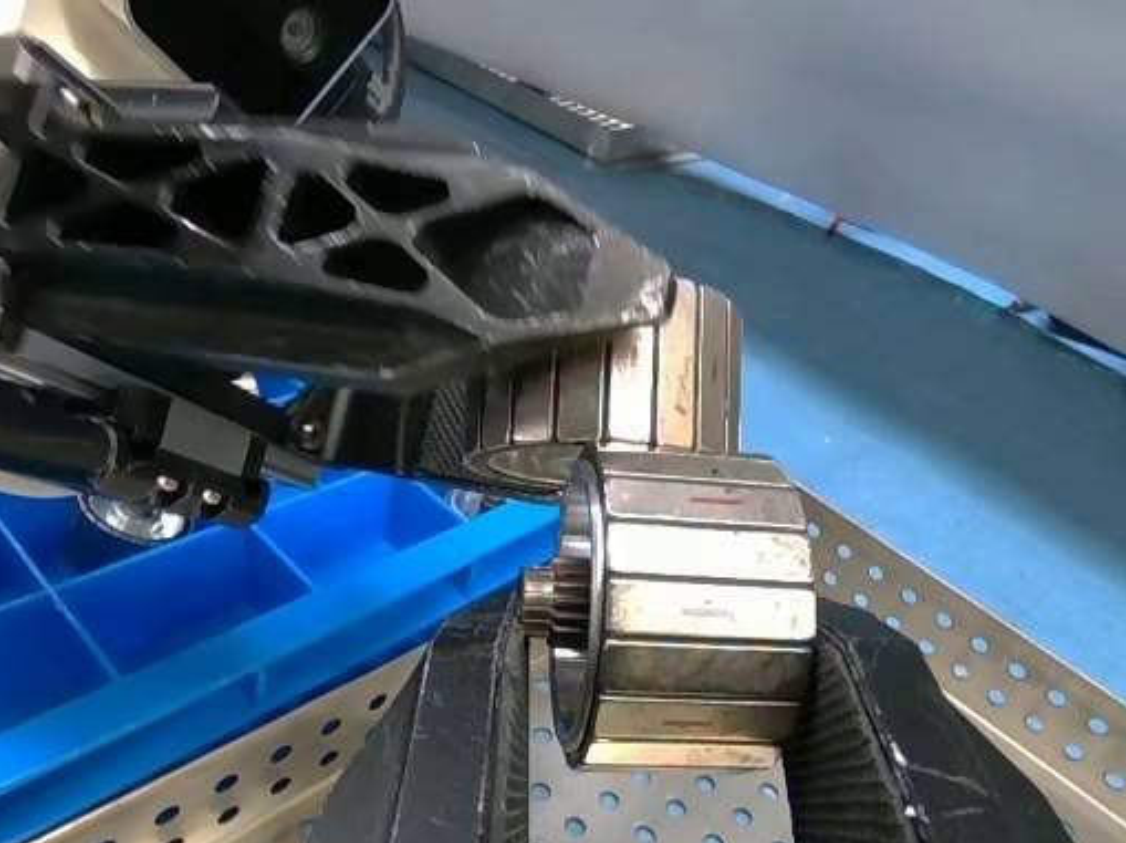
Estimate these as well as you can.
the metal roller @ x=691, y=609 observed depth: 8.2 centimetres.
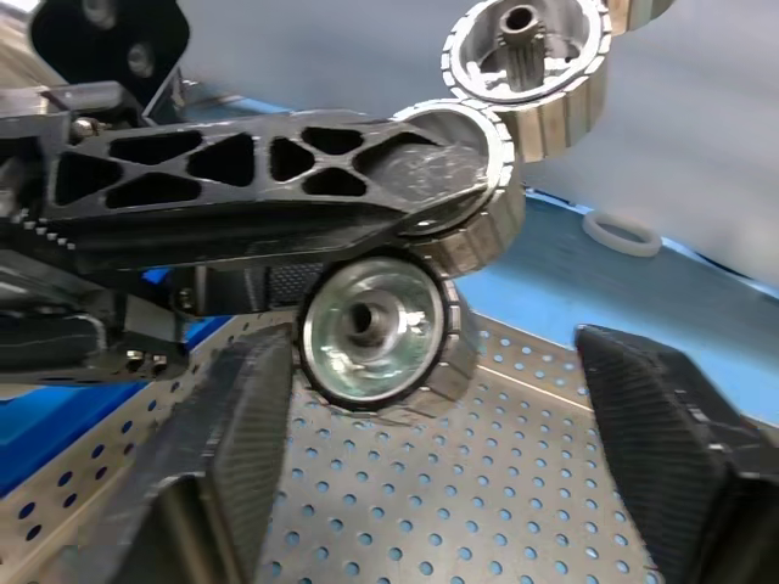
the lowest roller @ x=379, y=331 observed depth: 10.1 centimetres.
